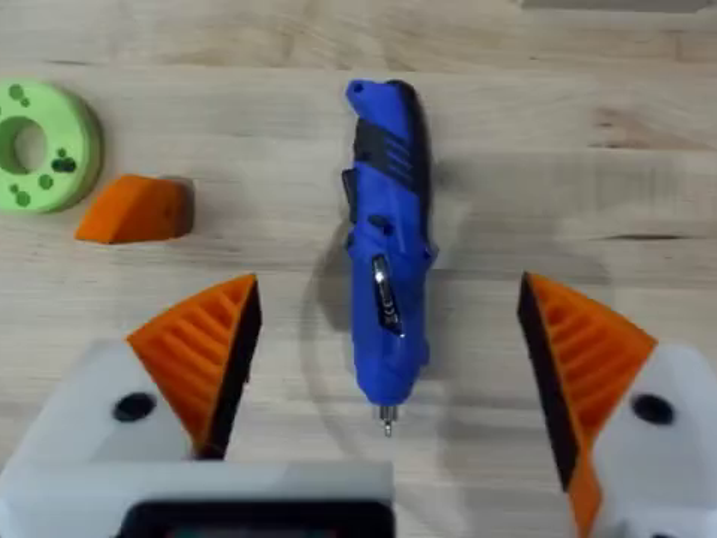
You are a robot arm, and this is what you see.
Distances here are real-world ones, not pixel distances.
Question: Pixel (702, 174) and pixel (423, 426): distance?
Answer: 25.4 cm

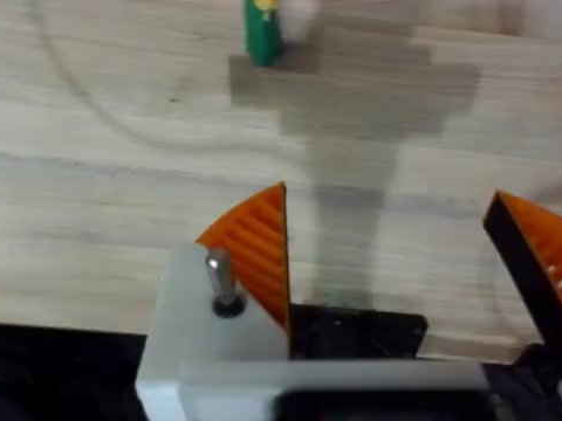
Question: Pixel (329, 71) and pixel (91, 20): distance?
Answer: 17.3 cm

